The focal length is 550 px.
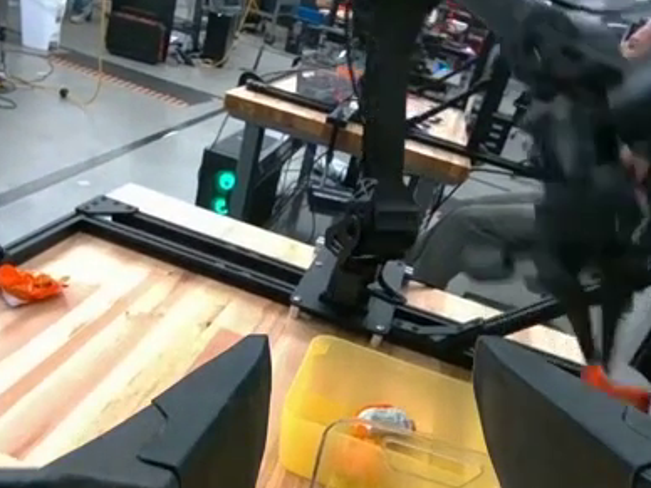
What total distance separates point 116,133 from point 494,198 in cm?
264.2

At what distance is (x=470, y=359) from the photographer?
66.1cm

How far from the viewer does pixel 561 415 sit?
0.073m

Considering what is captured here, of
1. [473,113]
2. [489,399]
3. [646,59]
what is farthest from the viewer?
[473,113]

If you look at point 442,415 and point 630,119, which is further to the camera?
point 442,415

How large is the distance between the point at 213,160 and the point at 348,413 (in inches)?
71.48

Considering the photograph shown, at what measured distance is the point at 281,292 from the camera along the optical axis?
697 millimetres

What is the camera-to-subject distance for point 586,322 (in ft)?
1.274

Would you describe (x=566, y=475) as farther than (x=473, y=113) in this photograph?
No

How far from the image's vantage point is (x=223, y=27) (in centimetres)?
571.2

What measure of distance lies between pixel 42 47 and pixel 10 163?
255.2cm

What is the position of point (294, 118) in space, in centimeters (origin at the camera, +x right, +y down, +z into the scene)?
(-9.7, -39.2, 172.1)

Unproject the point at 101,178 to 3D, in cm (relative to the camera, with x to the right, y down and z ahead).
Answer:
(-123.1, -35.8, 301.0)

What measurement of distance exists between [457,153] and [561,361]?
1.162 metres

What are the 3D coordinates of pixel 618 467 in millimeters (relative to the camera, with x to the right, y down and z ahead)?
(34, 26, 61)

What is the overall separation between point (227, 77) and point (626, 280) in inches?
227.94

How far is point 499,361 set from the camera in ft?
0.299

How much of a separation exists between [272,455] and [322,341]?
0.383ft

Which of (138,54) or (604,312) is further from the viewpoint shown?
(138,54)

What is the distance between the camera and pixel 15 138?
3.209m

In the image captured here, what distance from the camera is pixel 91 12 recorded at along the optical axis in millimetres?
5465

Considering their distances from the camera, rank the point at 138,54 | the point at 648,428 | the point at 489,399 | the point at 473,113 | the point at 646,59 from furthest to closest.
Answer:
the point at 138,54 > the point at 473,113 > the point at 646,59 > the point at 489,399 > the point at 648,428

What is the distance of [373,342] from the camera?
0.656 m
